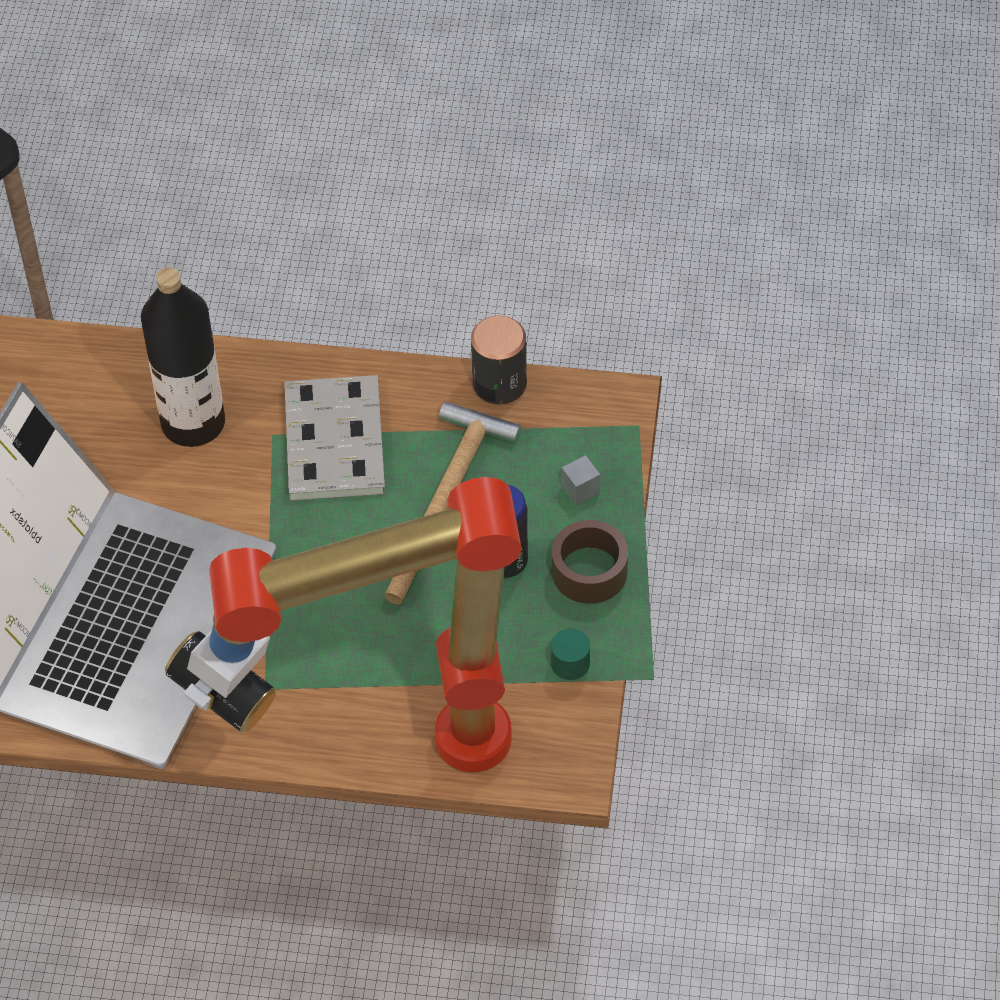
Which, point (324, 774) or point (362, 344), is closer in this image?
point (324, 774)

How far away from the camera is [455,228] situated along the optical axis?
5.07 metres

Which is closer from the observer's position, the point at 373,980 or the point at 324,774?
the point at 324,774

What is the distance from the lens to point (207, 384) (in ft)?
12.74

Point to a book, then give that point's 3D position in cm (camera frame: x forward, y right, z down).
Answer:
(334, 438), at (395.7, -22.3, -8.3)

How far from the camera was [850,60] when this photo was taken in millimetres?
5271

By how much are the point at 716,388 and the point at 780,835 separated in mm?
834

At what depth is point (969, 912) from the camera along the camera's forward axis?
4.31m

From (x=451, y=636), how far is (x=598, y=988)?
37.75 inches

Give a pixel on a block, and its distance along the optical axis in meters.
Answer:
(580, 480), 3.880 meters

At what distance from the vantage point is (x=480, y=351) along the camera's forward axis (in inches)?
154.46

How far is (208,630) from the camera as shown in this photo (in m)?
3.79

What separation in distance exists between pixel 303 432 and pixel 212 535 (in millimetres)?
198

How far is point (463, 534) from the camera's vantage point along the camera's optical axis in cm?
327.9

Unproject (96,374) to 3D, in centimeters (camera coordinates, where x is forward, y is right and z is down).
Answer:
(404.7, -55.5, -17.3)

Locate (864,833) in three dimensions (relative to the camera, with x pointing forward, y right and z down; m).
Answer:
(4.391, 0.544, 0.498)

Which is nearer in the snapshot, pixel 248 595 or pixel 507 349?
pixel 248 595

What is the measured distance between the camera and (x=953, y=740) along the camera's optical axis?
176.31 inches

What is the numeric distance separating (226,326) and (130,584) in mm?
1186
